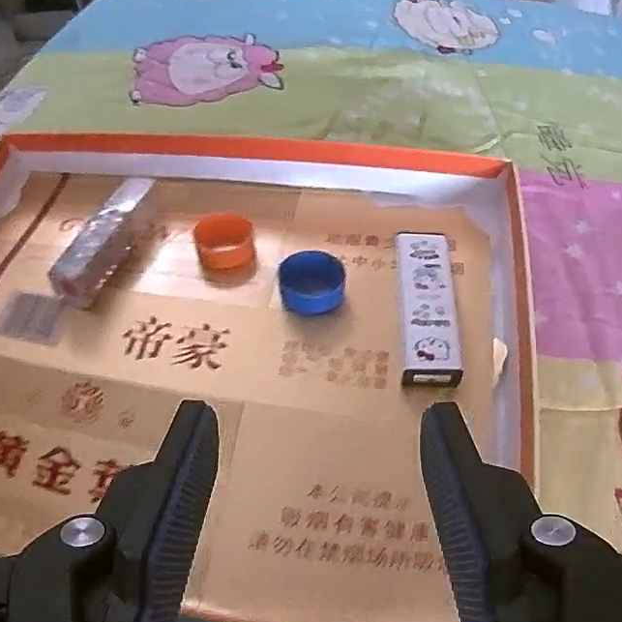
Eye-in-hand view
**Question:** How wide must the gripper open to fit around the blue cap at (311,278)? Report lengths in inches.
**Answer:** Probably around 1.2 in.

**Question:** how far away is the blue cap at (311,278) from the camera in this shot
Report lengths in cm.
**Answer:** Close to 27.4 cm.

